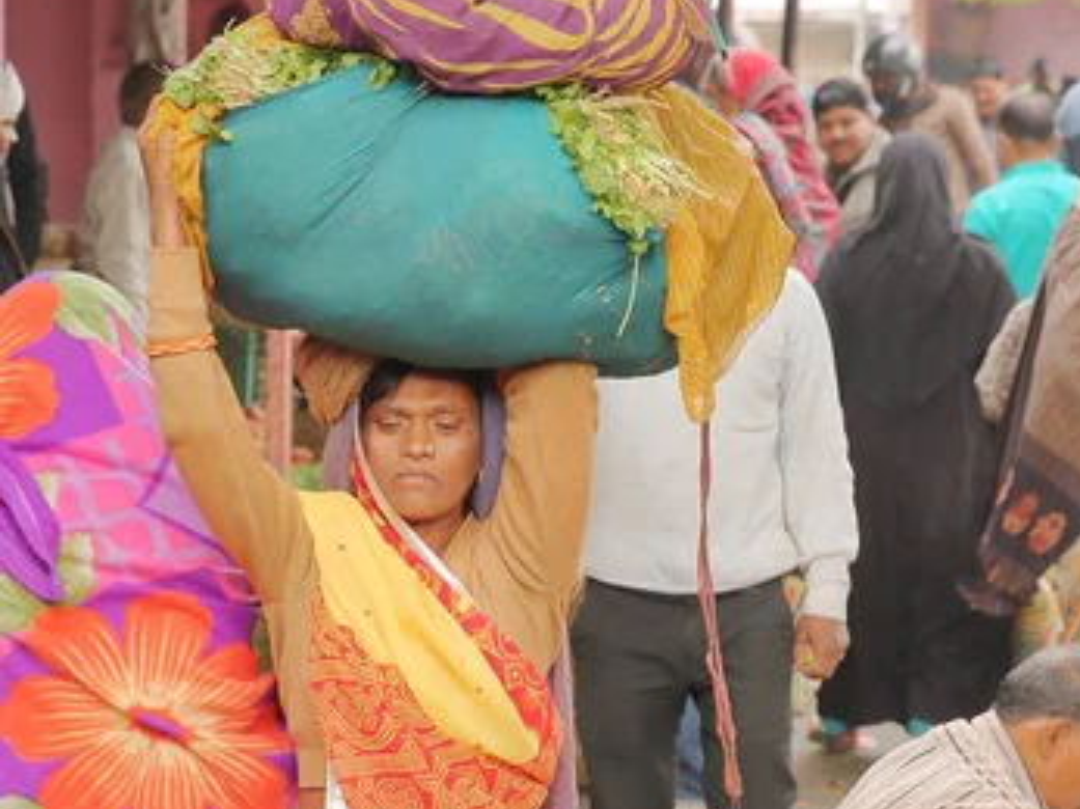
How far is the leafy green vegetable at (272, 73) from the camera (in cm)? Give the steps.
Endpoints: (192, 126), (392, 63)
Actual size ~ 27.4 cm
Size in the image = sqrt((392 - 192)**2 + (126 - 63)**2) = 210 px
Focal length ~ 2790 px
Depth = focal length * actual size / size in the image = 2790 * 27.4 / 210 = 364.0 cm
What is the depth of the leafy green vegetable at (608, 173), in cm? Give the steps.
Endpoints: (569, 87), (658, 237)
Actual size ~ 23.0 cm
Size in the image = sqrt((658 - 569)**2 + (237 - 87)**2) = 174 px
Depth = focal length * actual size / size in the image = 2790 * 23.0 / 174 = 368.8 cm
